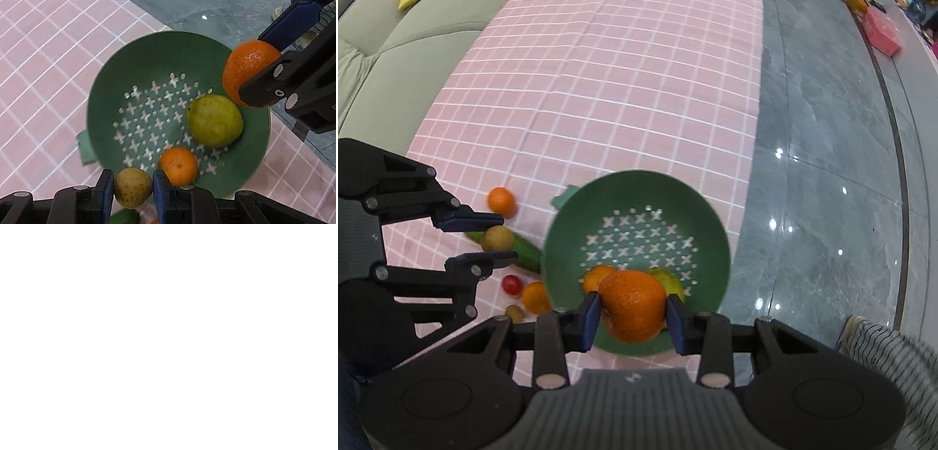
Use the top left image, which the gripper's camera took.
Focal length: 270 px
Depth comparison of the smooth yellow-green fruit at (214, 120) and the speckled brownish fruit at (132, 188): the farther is the smooth yellow-green fruit.
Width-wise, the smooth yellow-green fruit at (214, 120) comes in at 6 cm.
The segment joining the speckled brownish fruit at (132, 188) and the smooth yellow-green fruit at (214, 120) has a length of 17 cm.
